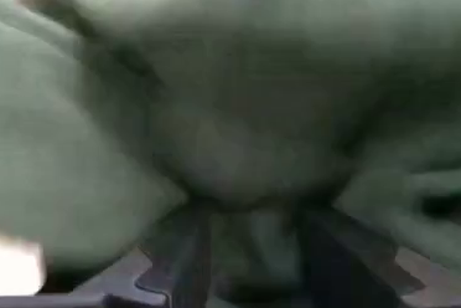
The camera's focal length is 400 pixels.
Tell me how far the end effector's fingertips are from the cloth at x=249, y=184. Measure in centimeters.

1.3

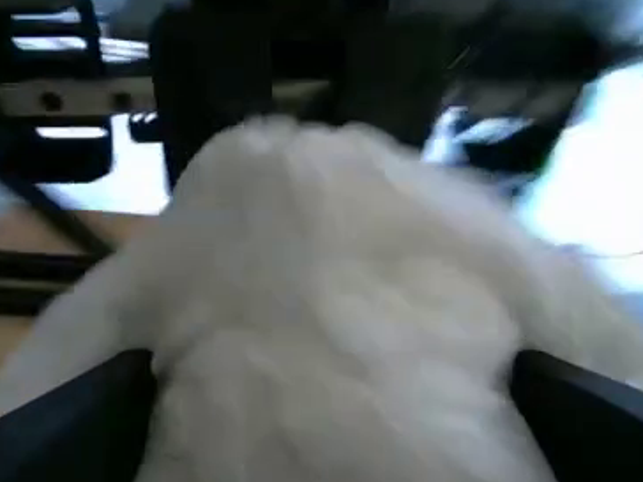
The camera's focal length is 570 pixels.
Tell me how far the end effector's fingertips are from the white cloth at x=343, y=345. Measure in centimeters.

2.3

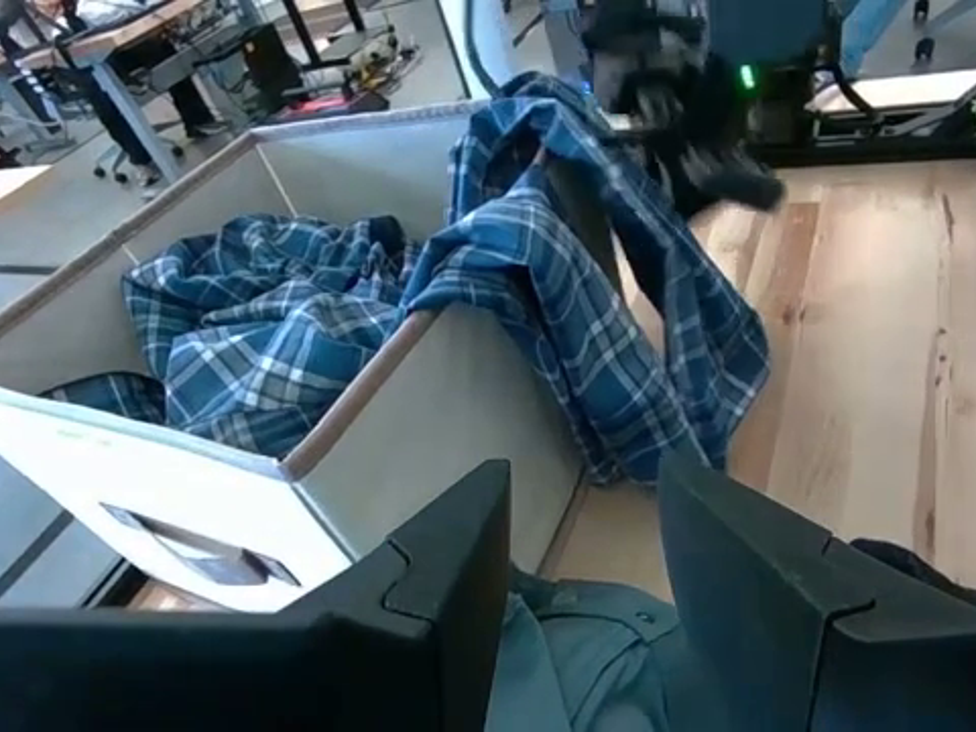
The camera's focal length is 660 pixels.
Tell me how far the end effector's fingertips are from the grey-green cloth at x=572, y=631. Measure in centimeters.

19.7

